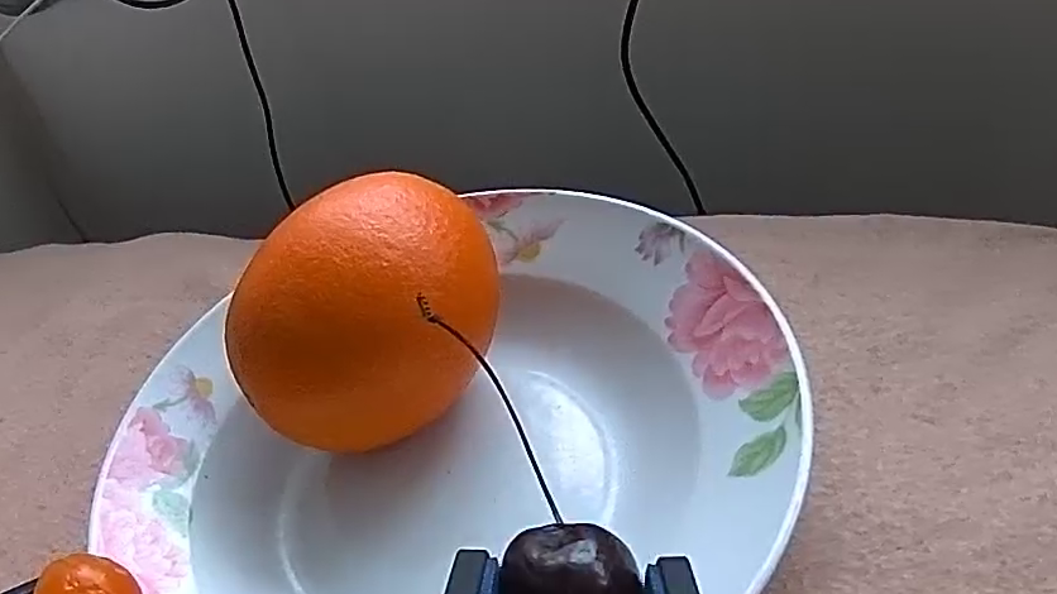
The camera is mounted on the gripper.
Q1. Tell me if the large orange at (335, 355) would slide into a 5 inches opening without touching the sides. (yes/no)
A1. yes

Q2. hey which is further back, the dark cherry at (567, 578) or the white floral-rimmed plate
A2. the white floral-rimmed plate

